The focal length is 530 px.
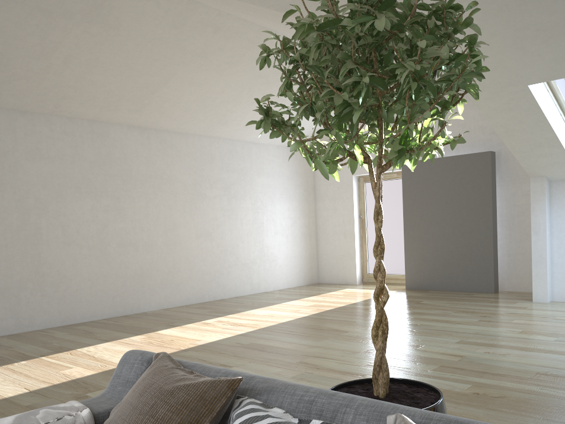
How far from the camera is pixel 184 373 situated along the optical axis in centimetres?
168

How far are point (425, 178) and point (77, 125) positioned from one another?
17.9 feet

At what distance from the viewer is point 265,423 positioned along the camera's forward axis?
1.30 meters

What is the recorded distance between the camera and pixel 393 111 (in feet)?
5.82

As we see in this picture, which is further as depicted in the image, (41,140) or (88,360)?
(41,140)

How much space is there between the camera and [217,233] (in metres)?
9.08

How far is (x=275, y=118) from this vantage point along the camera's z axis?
199 cm

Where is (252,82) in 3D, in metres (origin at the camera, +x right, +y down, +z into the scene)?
(-0.43, -1.88, 7.94)

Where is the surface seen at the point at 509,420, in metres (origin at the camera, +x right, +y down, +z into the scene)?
(1.29, 1.19, 2.84)

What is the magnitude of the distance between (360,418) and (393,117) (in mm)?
948

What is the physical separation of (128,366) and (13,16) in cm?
476

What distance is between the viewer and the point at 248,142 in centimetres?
974

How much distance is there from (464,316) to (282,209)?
4858 mm

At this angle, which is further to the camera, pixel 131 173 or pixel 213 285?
pixel 213 285

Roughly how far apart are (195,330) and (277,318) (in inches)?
42.9

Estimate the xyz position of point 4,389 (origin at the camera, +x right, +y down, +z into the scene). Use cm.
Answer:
(-216, 138, 413)

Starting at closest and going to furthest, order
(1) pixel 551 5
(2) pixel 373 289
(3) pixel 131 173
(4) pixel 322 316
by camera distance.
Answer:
1. (1) pixel 551 5
2. (4) pixel 322 316
3. (3) pixel 131 173
4. (2) pixel 373 289

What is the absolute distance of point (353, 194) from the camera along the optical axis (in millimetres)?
10362

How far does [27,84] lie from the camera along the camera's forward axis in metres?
6.51

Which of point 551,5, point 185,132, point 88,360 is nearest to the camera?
point 551,5

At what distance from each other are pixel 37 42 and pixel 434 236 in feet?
20.7

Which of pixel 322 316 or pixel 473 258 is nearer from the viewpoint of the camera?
pixel 322 316

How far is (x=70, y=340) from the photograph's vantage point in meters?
6.00
